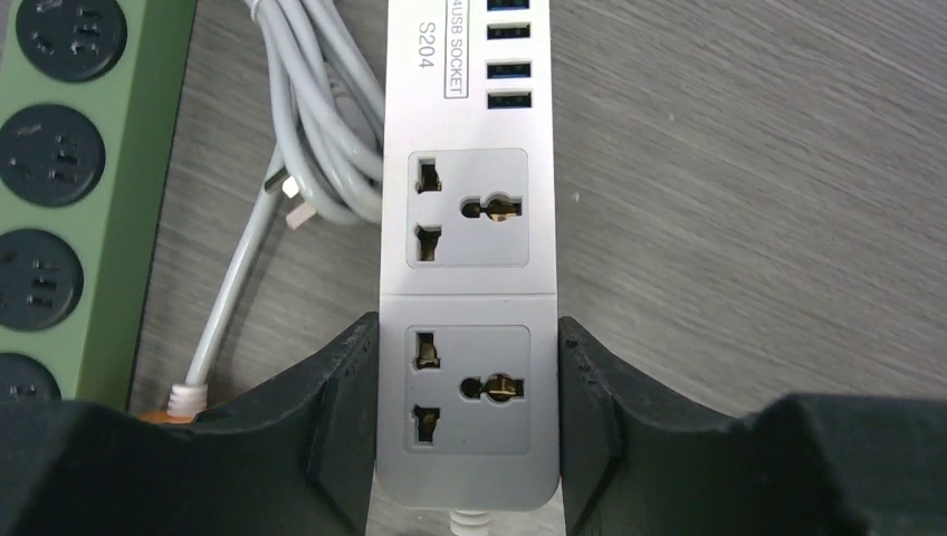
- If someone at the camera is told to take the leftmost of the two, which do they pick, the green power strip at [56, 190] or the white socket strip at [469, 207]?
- The green power strip.
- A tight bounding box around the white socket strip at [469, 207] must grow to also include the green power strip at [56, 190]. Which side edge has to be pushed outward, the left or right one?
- Left.
